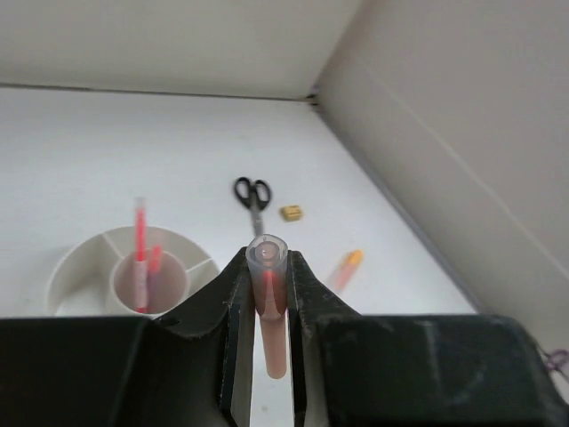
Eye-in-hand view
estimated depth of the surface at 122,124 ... 54.1 centimetres
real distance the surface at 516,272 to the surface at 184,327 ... 75.0 centimetres
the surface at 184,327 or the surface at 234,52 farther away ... the surface at 234,52
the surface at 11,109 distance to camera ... 46.7 centimetres
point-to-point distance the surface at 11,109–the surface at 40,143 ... 7.0 centimetres
